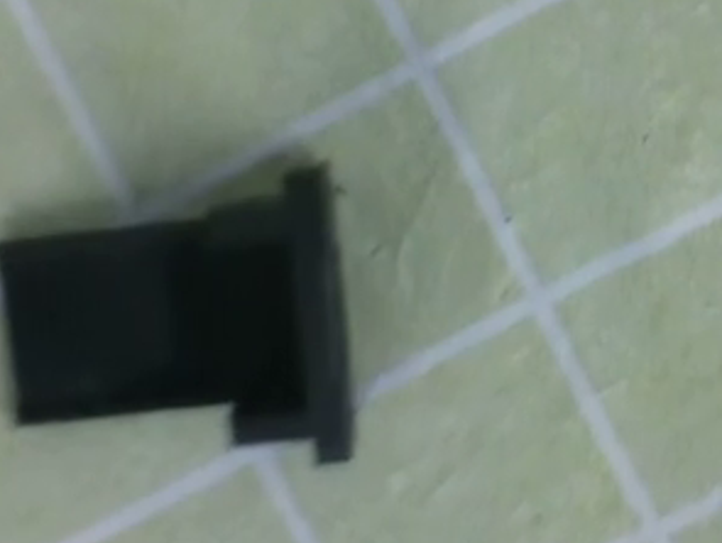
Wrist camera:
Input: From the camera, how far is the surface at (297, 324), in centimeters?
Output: 20.8 centimeters
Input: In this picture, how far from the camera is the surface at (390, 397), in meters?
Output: 0.225 meters
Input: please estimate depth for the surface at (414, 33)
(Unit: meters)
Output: 0.222 meters
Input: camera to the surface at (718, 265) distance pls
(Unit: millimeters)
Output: 224 millimeters
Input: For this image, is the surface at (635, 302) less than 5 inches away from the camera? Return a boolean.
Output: false
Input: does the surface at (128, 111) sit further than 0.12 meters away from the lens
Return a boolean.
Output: true
